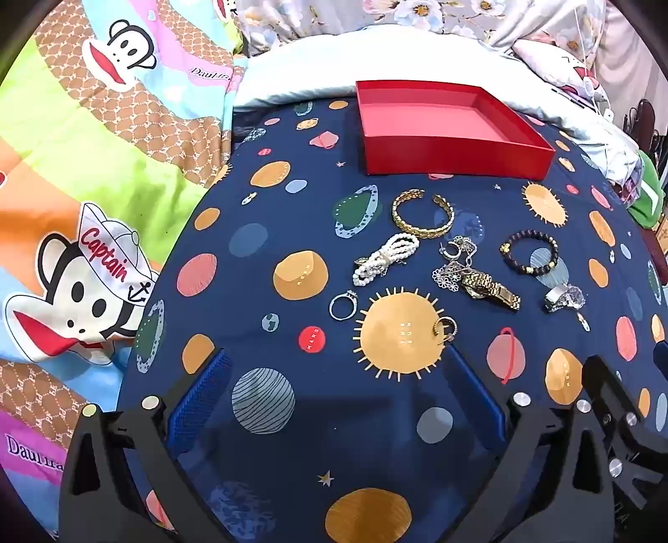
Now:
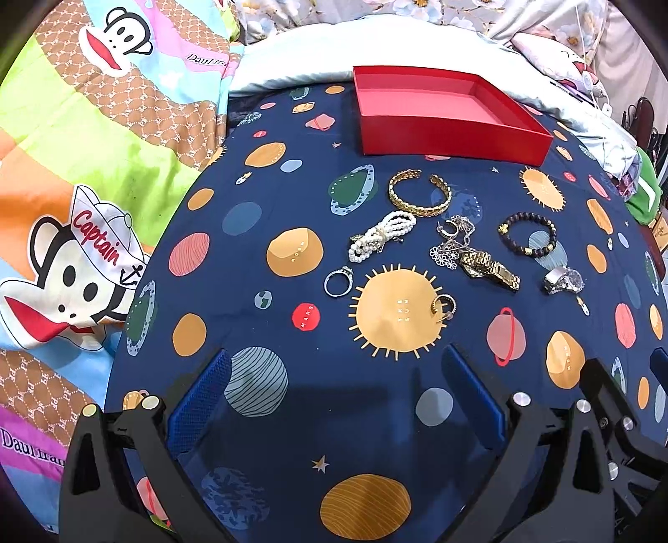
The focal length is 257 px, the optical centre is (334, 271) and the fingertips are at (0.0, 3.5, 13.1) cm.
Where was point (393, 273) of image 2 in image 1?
[396, 296]
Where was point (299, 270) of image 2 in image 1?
[305, 293]
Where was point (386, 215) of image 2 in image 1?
[390, 238]
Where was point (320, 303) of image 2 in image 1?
[326, 326]
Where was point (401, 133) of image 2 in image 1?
[404, 153]
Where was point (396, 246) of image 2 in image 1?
[399, 269]
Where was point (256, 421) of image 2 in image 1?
[263, 438]
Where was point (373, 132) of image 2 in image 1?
[377, 152]
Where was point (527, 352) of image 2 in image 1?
[527, 370]
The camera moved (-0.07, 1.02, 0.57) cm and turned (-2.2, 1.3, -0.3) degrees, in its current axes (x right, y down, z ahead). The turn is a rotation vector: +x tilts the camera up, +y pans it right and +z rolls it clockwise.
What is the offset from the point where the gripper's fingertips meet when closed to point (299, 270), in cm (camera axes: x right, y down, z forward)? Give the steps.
Same point in image 1: (305, 293)
Lens distortion: small
With the camera's turn undone = (305, 293) rotated by (2.2, -1.3, 0.3) degrees = (299, 283)
Shift in y = 283 - 270 = 13 px
Pixels from centre = 283 - 271 = 12 px
Depth = (focal length * move down - pixels from centre * move ahead) / shift = (257 * 1.02 - 12 * 0.57) / 13 = (262.14 - 6.84) / 13 = 255.3 / 13 = 19.6 cm
Right of the camera = (x - centre x) * depth / focal length = (299 - 334) * 19.6 / 257 = -2.7 cm
Down from the camera = (y - centre y) * depth / focal length = (270 - 271) * 19.6 / 257 = -0.1 cm
From the fingertips = (right, down, depth) - fingertips = (-2.7, -0.1, 19.6) - (0.0, 3.5, 13.1) = (-2.7, -3.6, 6.5) cm
Is that point where the fingertips would close? no
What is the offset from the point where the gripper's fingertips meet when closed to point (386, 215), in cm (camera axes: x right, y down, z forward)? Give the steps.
Same point in image 1: (390, 238)
Lens distortion: too large to triangulate
Depth by eye: about 20.4 cm
Right of the camera: about 4.3 cm
Down from the camera: about -4.6 cm
From the fingertips = (right, down, depth) - fingertips = (4.3, -4.6, 20.4) - (0.0, 3.5, 13.1) = (4.3, -8.1, 7.3) cm
Is that point where the fingertips would close? no
